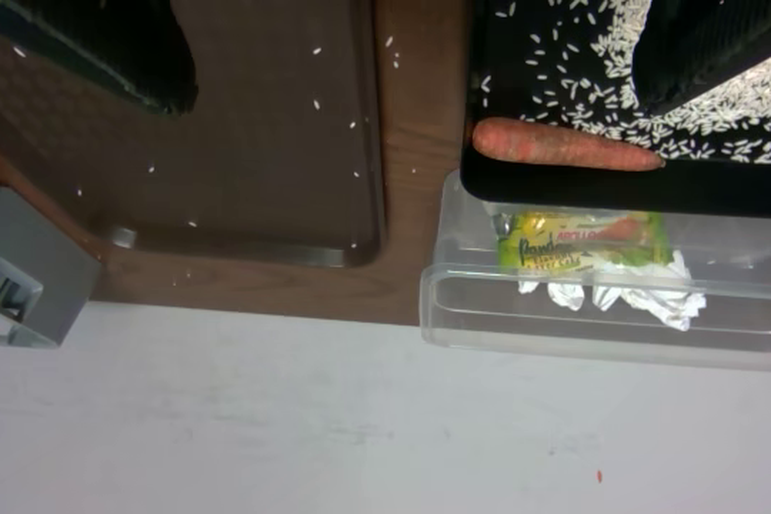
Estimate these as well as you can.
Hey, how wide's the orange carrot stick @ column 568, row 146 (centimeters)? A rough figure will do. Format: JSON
{"estimate_cm": 2}
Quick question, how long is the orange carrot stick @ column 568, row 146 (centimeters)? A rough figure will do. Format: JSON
{"estimate_cm": 13}
